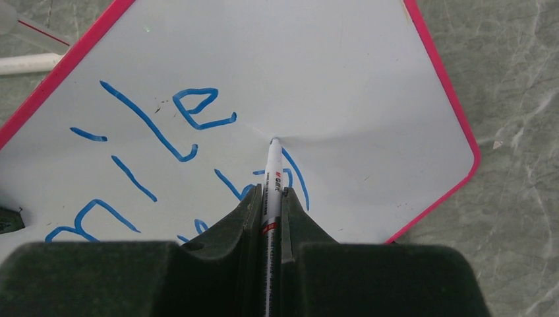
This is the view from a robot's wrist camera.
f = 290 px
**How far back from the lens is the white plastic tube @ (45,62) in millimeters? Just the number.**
422

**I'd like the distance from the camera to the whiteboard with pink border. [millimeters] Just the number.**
159

